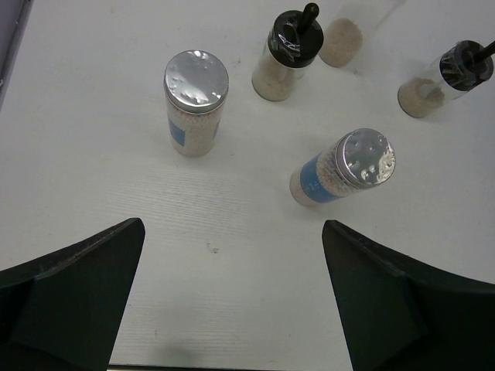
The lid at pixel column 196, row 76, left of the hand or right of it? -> left
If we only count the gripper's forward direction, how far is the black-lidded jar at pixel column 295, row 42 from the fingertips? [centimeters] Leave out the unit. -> 25.7
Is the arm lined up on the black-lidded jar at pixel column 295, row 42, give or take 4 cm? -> No
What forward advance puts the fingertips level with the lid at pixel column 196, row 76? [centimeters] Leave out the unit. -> 16.0
